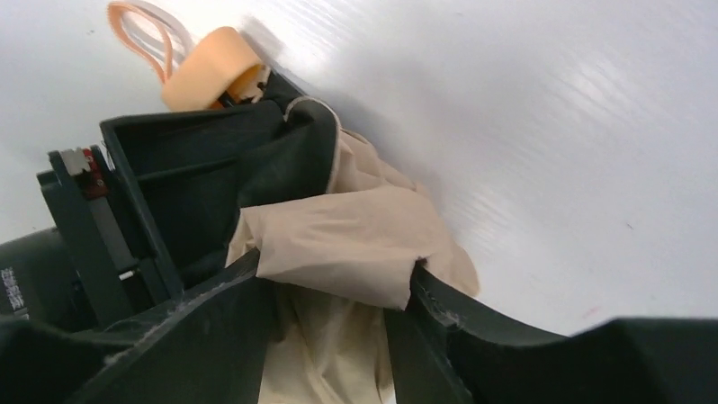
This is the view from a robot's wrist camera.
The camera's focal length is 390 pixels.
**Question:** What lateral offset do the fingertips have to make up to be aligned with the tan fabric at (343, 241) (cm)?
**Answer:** Around 0.5 cm to the right.

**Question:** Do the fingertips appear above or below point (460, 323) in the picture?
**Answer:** The fingertips appear above point (460, 323) in the picture.

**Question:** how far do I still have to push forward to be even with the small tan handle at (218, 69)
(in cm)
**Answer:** 8.2 cm or so.

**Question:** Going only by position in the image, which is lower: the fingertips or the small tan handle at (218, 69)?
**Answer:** The fingertips are lower in the image.

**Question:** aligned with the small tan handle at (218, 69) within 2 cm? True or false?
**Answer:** False

